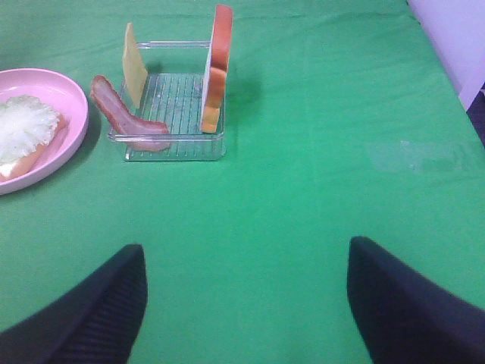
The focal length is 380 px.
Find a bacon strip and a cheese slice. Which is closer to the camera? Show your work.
Bacon strip: at (125, 123), depth ≈ 44.7 cm
Cheese slice: at (135, 72), depth ≈ 51.8 cm
Depths: 44.7 < 51.8
Closer: bacon strip
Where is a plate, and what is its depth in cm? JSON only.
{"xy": [56, 90], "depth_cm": 52.6}
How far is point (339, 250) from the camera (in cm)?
38.9
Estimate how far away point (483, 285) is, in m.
0.366
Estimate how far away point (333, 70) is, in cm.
58.1
